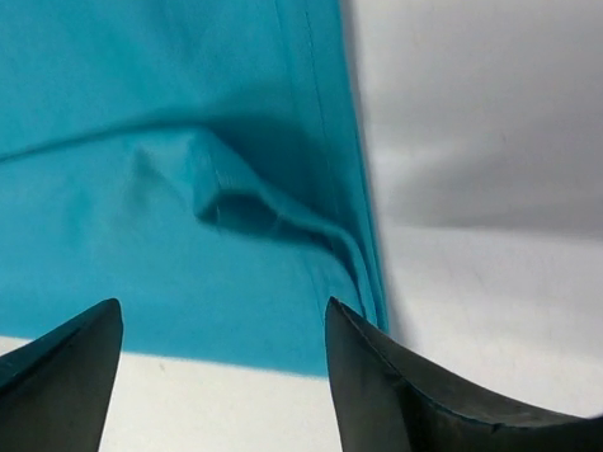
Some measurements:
**How far are you from the teal cloth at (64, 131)? Measure from the fingertips. [m] Digits only.**
0.107

